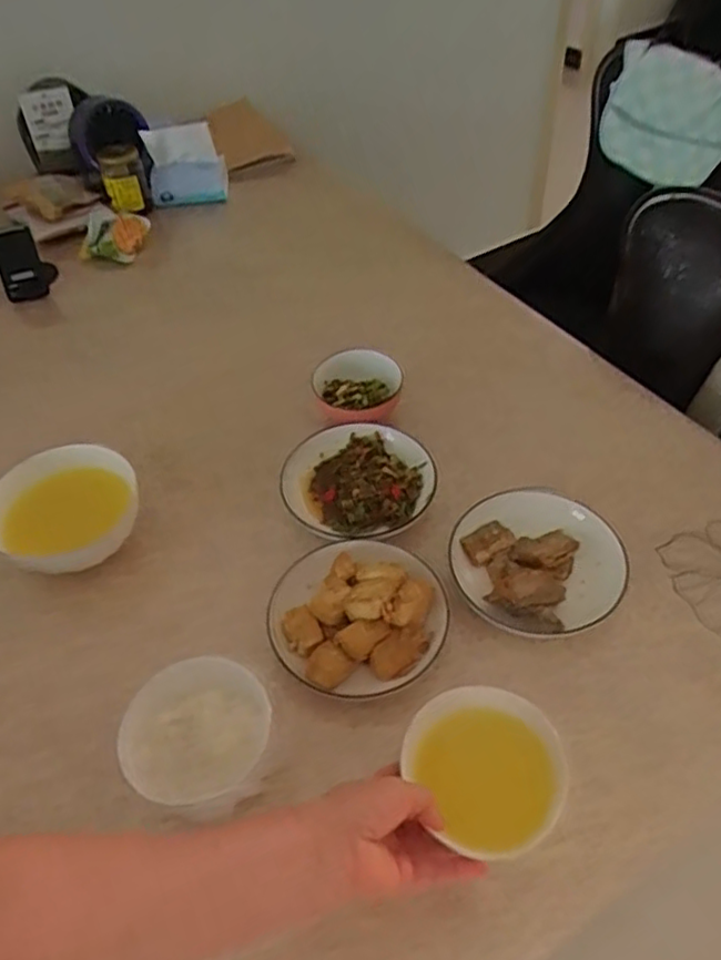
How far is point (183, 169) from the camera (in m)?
1.233
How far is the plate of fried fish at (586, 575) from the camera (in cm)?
74.9
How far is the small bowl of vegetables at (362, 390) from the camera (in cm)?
90.3
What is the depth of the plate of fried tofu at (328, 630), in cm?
71.1
